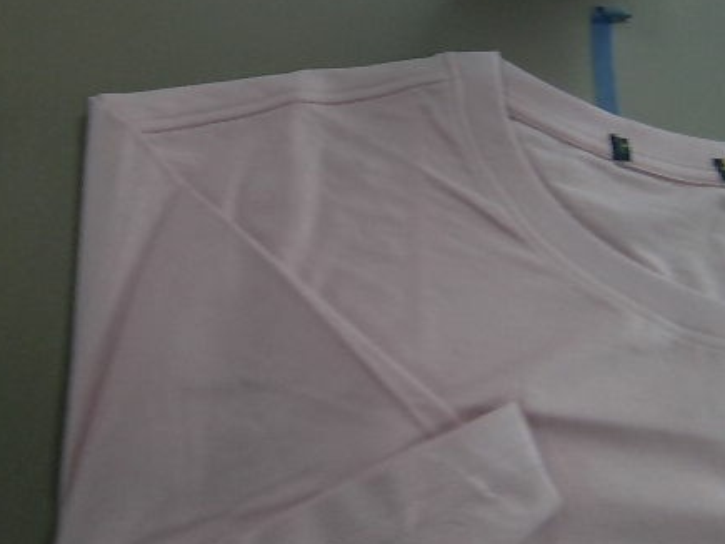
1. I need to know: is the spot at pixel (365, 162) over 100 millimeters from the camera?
Yes
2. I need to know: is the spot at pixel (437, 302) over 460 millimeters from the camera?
No
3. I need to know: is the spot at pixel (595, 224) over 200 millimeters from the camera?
Yes
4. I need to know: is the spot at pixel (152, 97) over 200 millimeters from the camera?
Yes
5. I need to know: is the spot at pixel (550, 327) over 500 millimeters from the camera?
No
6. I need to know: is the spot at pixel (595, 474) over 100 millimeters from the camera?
Yes
